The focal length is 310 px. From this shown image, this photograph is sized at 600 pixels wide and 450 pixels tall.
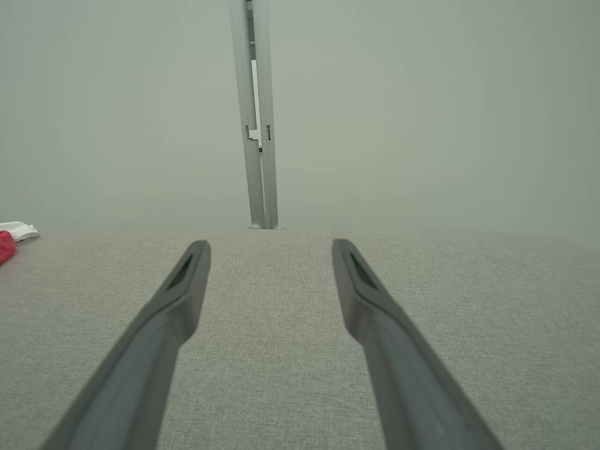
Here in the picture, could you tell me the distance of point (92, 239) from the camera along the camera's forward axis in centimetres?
49.3

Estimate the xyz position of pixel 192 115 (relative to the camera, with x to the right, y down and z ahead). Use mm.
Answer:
(-266, -273, 745)

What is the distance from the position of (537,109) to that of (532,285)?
504mm

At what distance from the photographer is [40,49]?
69.3 centimetres

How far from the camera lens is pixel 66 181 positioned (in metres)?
0.838

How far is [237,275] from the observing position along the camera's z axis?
0.379 metres

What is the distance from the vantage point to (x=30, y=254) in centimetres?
44.7

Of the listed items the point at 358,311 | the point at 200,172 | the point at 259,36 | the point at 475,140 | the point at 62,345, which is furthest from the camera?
the point at 200,172

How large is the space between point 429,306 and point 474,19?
608mm

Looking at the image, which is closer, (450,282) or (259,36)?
(450,282)

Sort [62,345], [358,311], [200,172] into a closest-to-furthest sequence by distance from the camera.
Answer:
[358,311] → [62,345] → [200,172]

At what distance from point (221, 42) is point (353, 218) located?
0.524 meters

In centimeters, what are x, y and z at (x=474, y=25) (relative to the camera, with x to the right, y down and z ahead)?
(34.2, -39.2, 63.8)

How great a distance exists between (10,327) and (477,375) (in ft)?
1.495

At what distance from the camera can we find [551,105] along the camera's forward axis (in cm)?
68.9

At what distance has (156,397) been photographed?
6.3 cm

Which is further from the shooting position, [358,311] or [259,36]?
[259,36]

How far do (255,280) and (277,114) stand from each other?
1.587 ft

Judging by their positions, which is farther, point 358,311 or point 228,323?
point 228,323

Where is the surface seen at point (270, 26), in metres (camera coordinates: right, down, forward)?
(-0.061, -0.425, 0.653)

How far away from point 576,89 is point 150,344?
0.902 m

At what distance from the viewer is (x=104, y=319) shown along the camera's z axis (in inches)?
12.03

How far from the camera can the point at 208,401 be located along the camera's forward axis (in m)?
0.232
